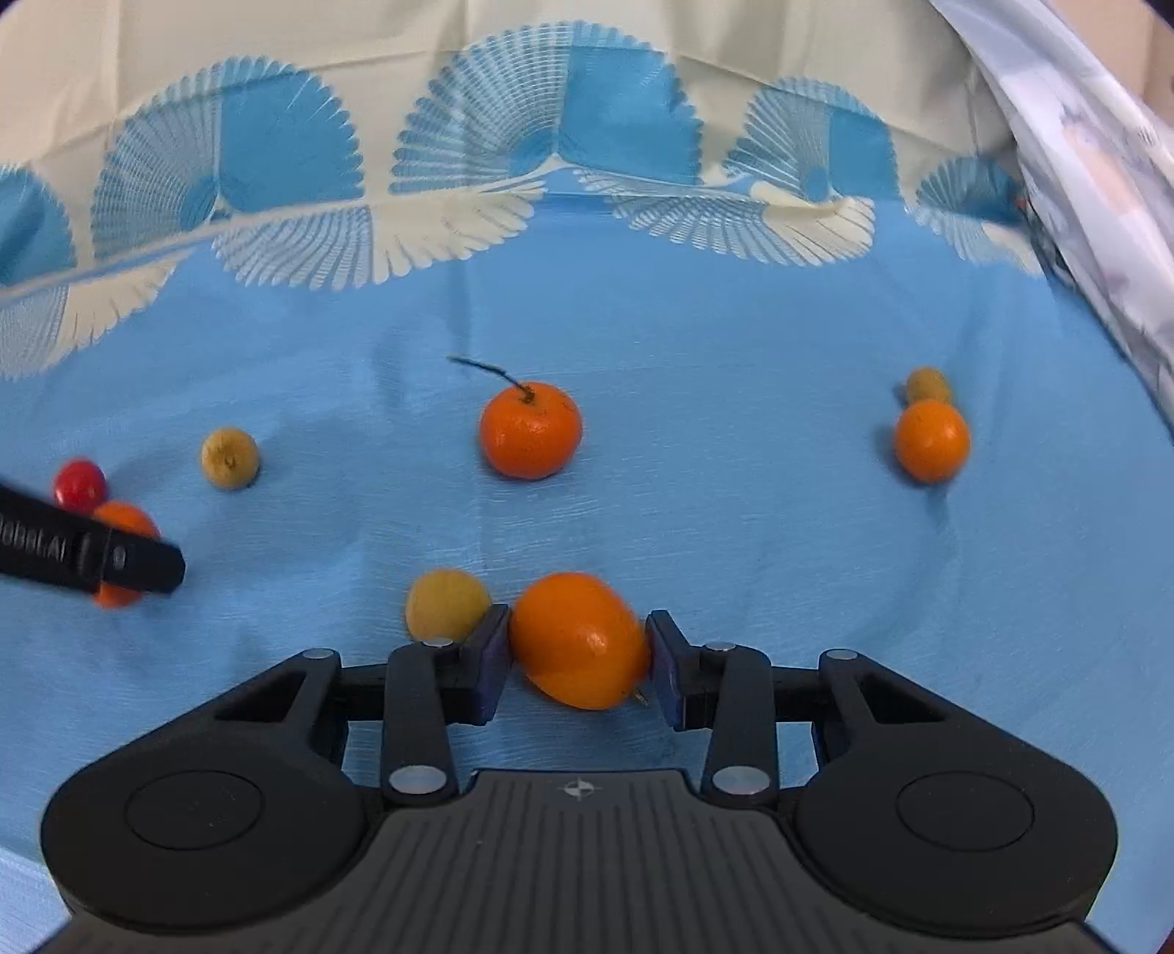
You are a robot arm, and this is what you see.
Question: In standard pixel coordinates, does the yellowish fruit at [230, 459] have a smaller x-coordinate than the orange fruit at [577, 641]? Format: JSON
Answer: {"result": "yes"}

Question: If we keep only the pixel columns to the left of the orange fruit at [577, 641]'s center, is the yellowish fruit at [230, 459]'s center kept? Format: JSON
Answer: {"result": "yes"}

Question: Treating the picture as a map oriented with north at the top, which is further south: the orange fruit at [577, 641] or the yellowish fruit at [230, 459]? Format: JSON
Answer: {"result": "the orange fruit"}

